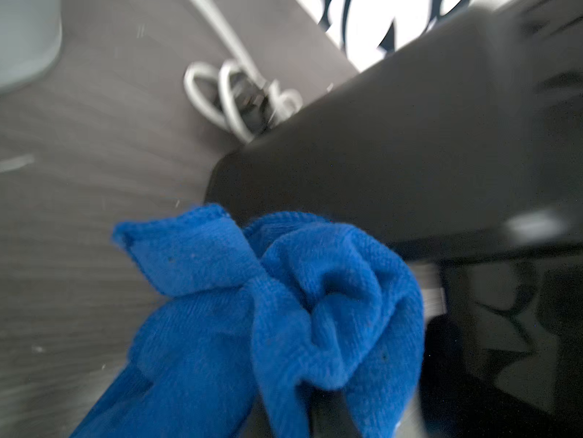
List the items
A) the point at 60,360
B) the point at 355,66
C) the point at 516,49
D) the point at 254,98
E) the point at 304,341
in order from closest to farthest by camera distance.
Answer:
the point at 304,341
the point at 516,49
the point at 60,360
the point at 254,98
the point at 355,66

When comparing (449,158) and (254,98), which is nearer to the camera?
(449,158)

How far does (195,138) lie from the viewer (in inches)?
7.77

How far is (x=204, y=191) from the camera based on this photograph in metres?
0.20

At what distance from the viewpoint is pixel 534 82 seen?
0.265ft

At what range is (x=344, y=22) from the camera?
432mm

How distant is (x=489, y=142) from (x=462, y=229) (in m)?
0.03

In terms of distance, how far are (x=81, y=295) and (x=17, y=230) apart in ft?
0.14

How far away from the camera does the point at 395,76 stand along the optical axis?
113 millimetres

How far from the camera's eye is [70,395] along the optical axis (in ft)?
0.41

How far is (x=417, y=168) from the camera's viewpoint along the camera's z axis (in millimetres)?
99

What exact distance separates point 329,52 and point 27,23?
1.272 feet

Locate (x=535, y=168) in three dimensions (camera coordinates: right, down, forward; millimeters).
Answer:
(77, -15, 75)

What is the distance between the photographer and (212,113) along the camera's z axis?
20.5cm

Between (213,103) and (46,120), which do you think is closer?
(46,120)

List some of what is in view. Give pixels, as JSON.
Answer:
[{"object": "bunched blue cloth", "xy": [279, 315]}]

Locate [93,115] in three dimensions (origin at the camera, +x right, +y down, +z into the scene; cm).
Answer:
(-12.3, -6.0, 15.1)
